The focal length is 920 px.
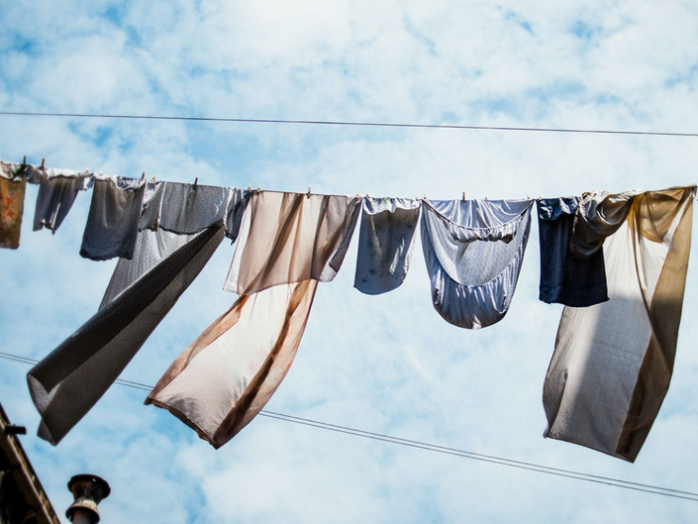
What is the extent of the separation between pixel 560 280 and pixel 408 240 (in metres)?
1.59

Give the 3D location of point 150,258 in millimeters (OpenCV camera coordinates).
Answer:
(-2041, -41, 9570)

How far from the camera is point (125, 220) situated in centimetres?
954

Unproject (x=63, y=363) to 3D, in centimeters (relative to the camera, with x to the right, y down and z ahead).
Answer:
(-264, 94, 862)

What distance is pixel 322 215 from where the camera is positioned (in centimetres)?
953

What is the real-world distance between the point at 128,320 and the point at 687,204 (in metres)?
5.55

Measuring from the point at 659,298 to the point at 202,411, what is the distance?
4543mm

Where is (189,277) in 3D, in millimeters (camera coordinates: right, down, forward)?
(-1588, 158, 9236)

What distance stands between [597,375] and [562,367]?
36 cm

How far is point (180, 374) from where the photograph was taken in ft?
29.9

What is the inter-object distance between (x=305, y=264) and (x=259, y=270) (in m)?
0.46

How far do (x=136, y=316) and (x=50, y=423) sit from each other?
4.07 feet

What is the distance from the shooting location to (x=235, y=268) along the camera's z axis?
9363mm

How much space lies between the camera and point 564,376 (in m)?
8.86

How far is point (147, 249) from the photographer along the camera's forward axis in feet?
31.6

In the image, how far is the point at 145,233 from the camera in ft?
31.8

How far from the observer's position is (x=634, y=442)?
8428 millimetres

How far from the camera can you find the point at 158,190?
379 inches
